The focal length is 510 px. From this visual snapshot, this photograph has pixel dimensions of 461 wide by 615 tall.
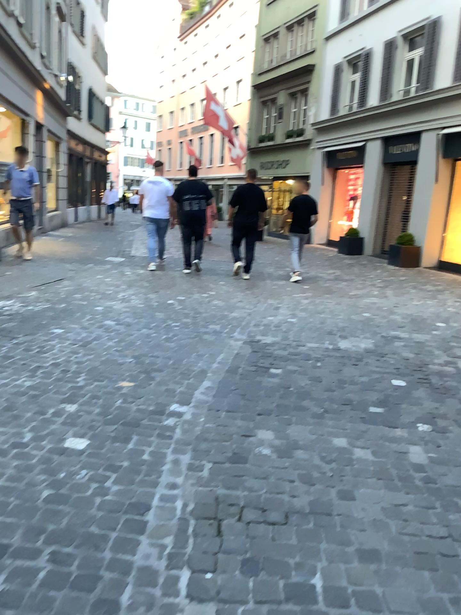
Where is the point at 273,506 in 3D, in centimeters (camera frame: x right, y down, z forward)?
(18, 86, 214)

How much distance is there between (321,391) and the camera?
139 inches

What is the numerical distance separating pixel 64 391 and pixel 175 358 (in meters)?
1.08

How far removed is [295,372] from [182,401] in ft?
3.43

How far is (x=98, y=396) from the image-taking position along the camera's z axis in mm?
3168

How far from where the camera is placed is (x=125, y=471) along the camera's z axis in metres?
2.35

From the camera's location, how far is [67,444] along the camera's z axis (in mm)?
2531

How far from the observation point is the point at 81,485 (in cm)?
220

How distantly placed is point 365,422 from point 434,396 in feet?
2.61

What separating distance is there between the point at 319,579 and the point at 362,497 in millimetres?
596

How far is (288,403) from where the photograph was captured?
3281mm

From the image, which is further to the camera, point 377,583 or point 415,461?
point 415,461

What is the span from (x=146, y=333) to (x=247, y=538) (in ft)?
9.62

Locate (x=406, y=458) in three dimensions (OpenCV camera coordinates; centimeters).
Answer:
(90, 81, 262)

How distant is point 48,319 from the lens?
4.79 m

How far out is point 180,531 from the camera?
6.41ft

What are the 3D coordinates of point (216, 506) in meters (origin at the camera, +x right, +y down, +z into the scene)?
(-0.06, 0.86, 2.13)

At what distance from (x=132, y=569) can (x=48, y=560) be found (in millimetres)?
290

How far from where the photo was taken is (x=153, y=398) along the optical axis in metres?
3.22
